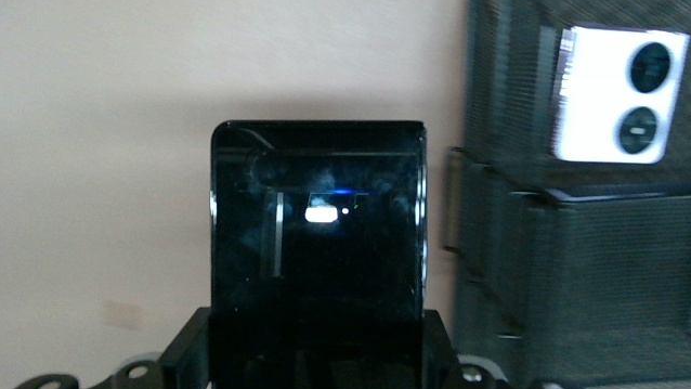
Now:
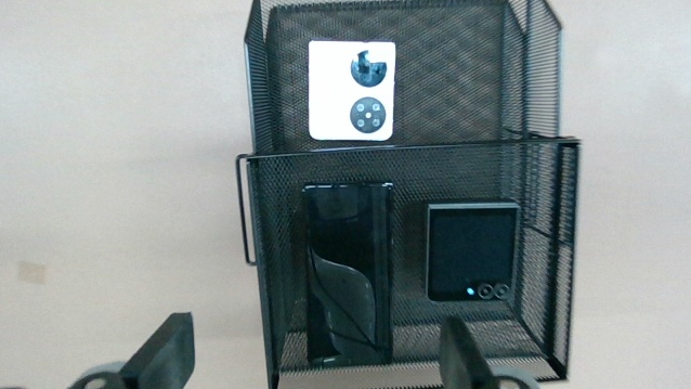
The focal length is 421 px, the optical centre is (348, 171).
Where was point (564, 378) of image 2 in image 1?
out of view
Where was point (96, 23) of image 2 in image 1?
out of view
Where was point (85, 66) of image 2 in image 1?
[209, 42]
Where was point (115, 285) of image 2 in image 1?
hidden
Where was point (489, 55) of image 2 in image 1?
out of view
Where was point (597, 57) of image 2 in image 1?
out of view
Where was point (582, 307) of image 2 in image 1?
out of view
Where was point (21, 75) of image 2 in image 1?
[119, 51]
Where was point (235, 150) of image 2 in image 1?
hidden
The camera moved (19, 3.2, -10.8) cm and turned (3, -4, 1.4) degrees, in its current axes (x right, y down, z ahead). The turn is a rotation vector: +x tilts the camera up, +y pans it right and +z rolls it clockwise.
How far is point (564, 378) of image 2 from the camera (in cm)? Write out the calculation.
Same point in image 1: out of view, so can't triangulate
Estimated depth ≈ 33.9 cm
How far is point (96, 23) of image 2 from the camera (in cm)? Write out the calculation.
Same point in image 1: out of view, so can't triangulate
Estimated depth ≈ 42.6 cm
